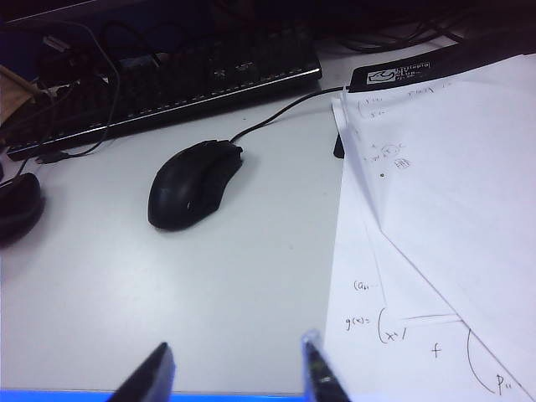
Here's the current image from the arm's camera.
Along the direction of approach, how far does the mouse located at (190, 182) lie ahead of the tips? Tell me briefly.
22.9cm forward.
How far apart sideways are the gripper tips and the mouse located at (190, 182), and in what direction? Tell me briefly.
From here, 6.8cm to the left.
